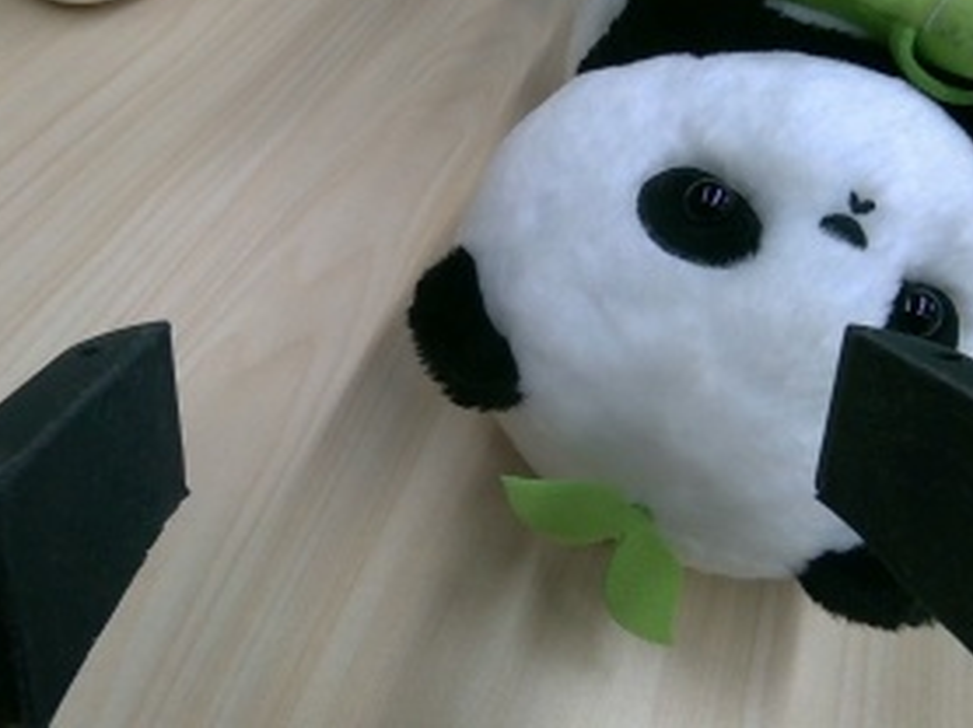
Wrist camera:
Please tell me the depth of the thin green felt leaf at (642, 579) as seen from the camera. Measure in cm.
17.3
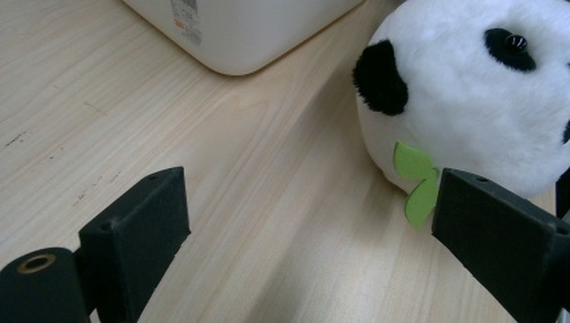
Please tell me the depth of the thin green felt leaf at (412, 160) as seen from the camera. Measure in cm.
15.2
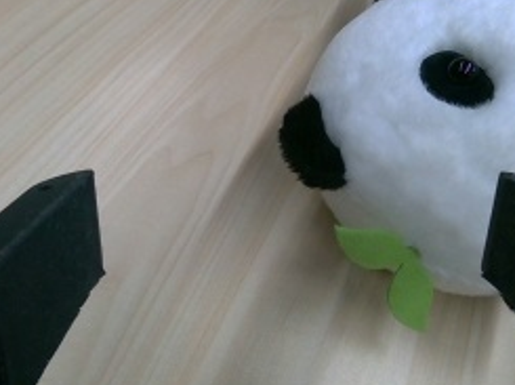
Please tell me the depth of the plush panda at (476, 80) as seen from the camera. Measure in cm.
15.9
